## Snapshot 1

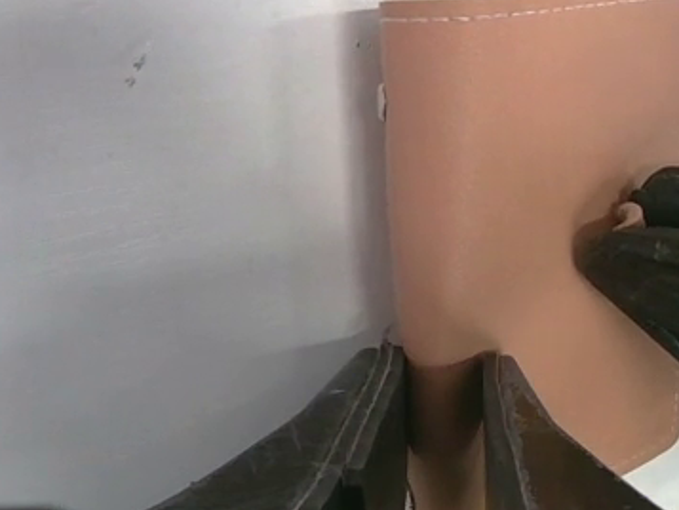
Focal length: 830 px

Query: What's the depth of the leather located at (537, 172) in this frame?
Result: That's 13.8 cm.
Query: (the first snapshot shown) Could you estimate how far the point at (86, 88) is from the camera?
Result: It's about 12.4 cm away.
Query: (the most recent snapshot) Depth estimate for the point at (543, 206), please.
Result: Roughly 14.1 cm.
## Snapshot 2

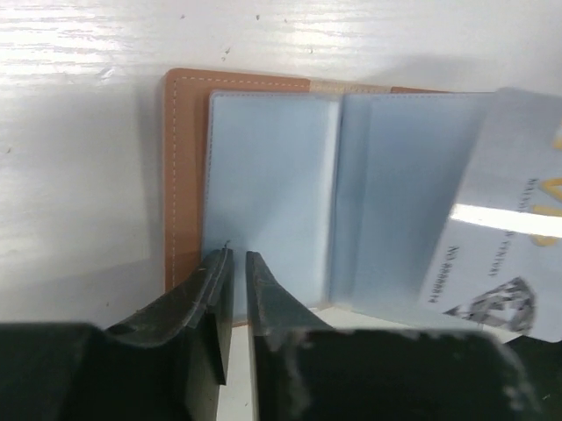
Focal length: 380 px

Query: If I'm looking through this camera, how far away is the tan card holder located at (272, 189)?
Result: Roughly 15.0 cm.
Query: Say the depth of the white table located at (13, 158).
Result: It's roughly 11.1 cm from the lens.
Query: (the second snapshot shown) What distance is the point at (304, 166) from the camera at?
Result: That's 15.4 cm.
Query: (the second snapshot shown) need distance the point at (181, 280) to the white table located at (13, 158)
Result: About 7.1 cm apart.
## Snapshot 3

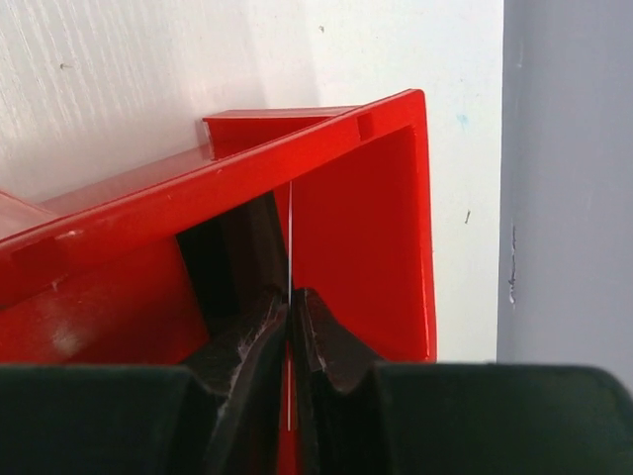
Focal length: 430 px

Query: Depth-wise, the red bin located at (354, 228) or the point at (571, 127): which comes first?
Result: Pretty sure it's the red bin located at (354, 228).
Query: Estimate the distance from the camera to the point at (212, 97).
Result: Around 17.2 cm.
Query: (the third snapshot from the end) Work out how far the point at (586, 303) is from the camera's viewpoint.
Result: About 15.3 cm.
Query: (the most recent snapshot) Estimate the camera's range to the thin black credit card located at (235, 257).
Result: Its depth is about 17.0 cm.
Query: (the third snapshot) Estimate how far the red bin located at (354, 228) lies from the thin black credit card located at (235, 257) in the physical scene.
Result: 4.9 cm
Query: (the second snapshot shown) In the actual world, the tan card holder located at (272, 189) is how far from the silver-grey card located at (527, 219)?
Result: Approximately 8.8 cm.
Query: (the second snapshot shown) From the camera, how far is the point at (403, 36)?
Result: I'd estimate 17.3 cm.
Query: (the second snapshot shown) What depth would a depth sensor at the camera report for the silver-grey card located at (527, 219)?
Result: Depth: 13.3 cm.
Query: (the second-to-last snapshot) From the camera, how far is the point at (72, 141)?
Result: Approximately 11.8 cm.
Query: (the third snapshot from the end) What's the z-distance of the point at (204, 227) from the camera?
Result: Looks like 13.6 cm.
